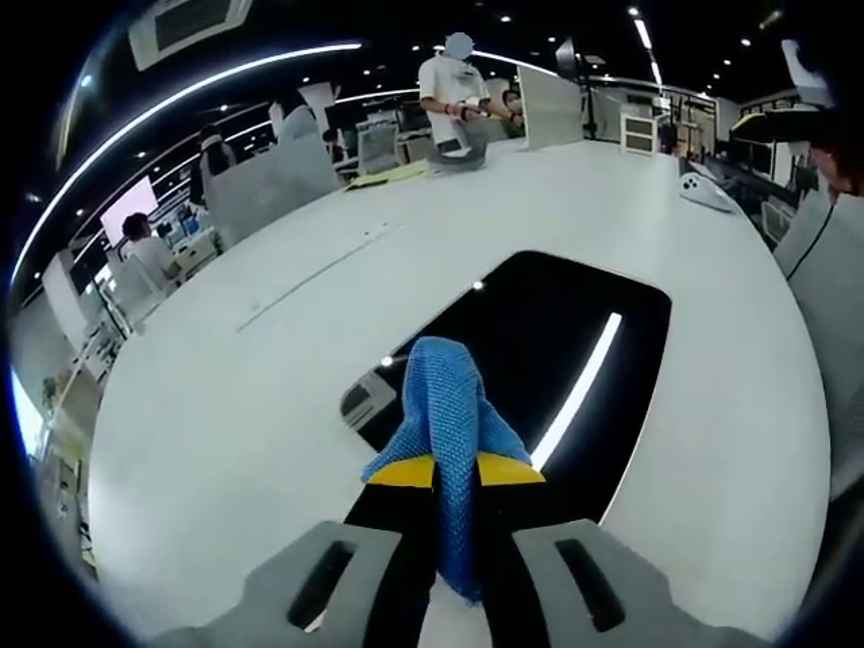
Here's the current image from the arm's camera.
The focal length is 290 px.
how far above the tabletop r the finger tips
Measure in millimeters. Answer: 20 mm
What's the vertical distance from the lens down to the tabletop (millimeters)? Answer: 139 mm
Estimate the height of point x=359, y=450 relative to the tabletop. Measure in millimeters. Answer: 0 mm
